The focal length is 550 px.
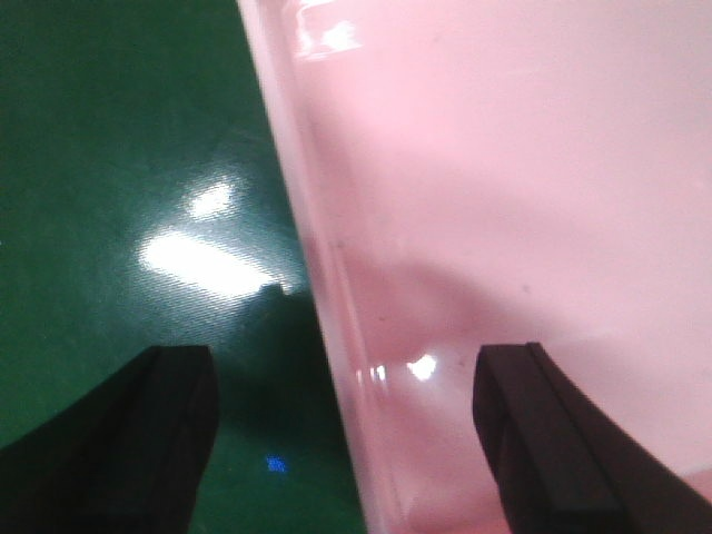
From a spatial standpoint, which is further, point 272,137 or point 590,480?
point 272,137

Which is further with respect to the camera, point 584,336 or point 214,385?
point 584,336

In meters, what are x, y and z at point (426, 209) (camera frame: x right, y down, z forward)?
(0.033, -0.013, 0.225)

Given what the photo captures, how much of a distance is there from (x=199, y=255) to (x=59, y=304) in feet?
0.20

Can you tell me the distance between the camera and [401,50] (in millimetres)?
229

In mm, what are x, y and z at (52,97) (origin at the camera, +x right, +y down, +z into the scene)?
(-120, -59, 228)

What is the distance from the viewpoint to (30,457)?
7.7cm

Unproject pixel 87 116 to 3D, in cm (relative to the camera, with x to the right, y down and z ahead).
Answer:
(-10.7, -5.1, 22.9)

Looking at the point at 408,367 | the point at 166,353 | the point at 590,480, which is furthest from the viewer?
the point at 408,367

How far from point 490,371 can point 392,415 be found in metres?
0.12

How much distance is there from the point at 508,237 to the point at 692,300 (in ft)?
0.25

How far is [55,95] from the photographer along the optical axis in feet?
0.75

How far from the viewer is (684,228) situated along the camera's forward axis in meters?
0.23

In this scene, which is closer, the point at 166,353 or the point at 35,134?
the point at 166,353

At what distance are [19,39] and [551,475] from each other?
250 mm

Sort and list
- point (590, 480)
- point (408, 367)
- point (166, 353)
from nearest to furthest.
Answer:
point (590, 480) → point (166, 353) → point (408, 367)

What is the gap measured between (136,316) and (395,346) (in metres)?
0.11

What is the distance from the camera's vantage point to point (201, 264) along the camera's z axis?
0.743 ft

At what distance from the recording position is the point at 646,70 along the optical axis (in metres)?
0.23

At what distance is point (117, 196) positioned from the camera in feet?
0.75

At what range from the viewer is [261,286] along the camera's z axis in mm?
227

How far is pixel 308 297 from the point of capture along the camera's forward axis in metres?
0.23

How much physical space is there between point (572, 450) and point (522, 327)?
145mm
